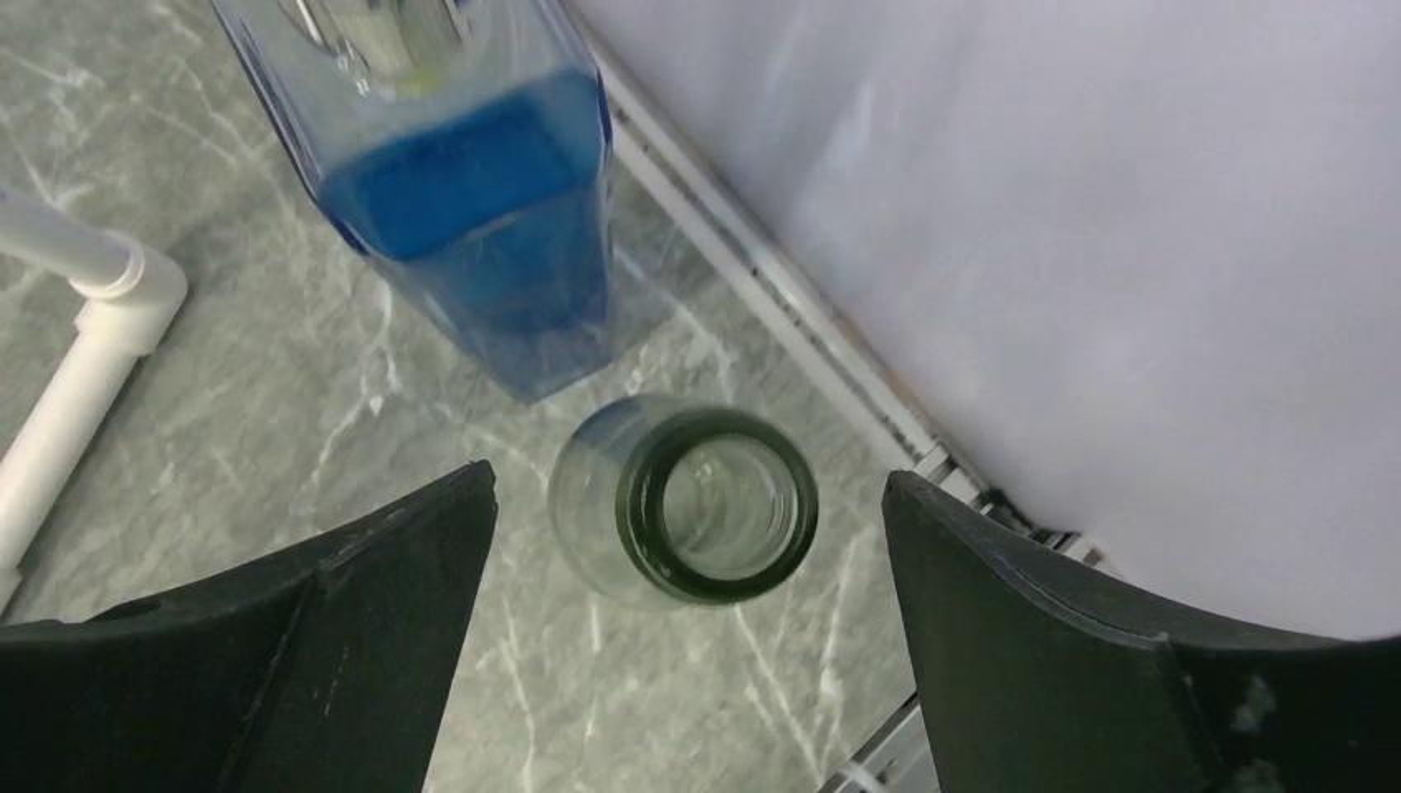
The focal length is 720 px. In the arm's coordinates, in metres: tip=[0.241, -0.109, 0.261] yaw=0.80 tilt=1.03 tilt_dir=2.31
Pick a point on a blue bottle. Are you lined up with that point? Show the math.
Blue bottle: pixel (430, 98)
Where the gripper would land if lowered vertically: (685, 483)
Error right in the image: about -0.048 m
Error up in the image: about 0.068 m
Image right, in the arm's axes = (cos(yaw), sin(yaw)) = (cos(0.80), sin(0.80)) = (0.697, 0.717)
Image up, in the arm's axes = (-sin(yaw), cos(yaw)) = (-0.717, 0.697)
Move = error right * image right + error up * image up = -0.048 * (0.697, 0.717) + 0.068 * (-0.717, 0.697) = (-0.082, 0.013) m
Target = tip + move = (0.241, -0.109) + (-0.082, 0.013) = (0.159, -0.096) m
Length of the move = sqrt((-0.082)^2 + 0.013^2) = 0.083 m
Lined up (within 0.02 m)? 0.083 >= 0.02, so no
